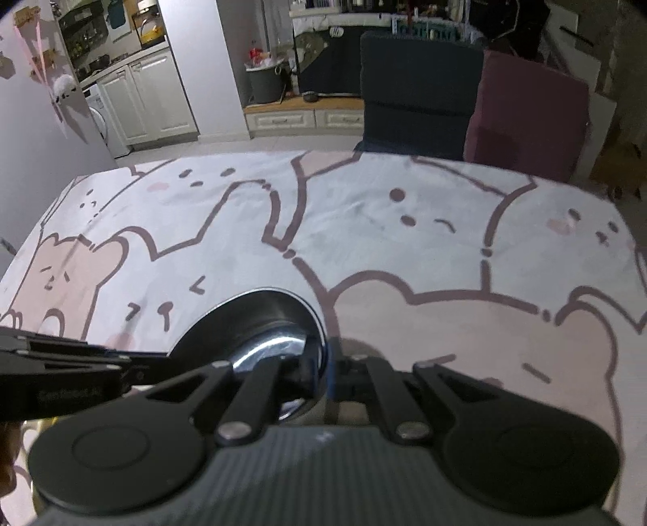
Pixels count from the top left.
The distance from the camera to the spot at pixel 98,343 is 270 mm.
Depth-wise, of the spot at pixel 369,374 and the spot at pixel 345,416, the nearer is the spot at pixel 369,374.
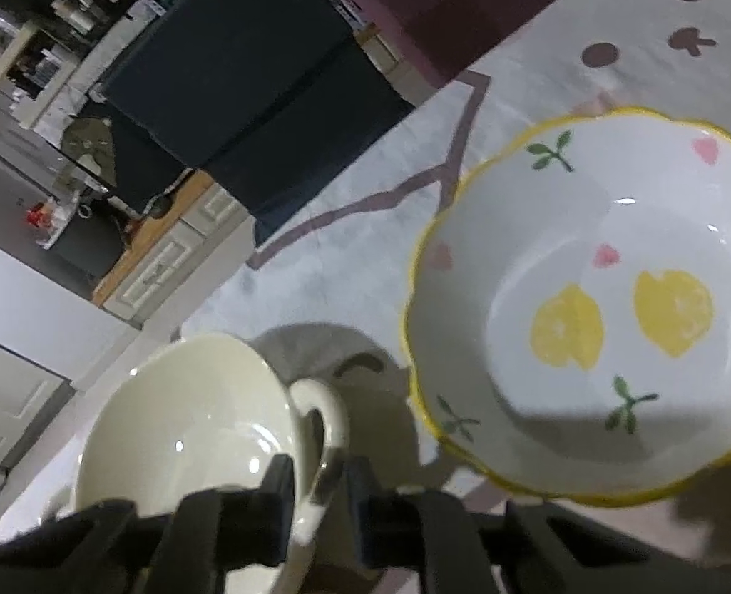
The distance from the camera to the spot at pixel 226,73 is 857 mm.
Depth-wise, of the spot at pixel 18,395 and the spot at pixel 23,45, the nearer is the spot at pixel 23,45.
